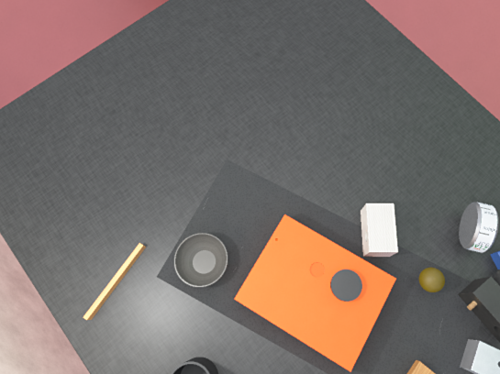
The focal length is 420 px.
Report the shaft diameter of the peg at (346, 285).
Around 0.05 m
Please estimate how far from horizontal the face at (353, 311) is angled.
Around 0 degrees
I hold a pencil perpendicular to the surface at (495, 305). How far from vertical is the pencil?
Around 0 degrees
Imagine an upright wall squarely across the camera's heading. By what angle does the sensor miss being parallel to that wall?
Around 73 degrees
